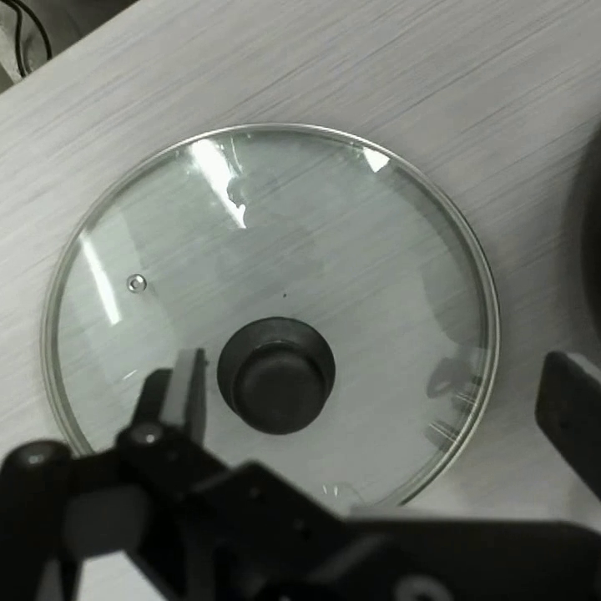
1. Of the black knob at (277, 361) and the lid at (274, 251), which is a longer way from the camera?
The lid.
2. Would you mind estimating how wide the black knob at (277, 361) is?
5.8cm.
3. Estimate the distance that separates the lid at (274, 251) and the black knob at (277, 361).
7.7cm.
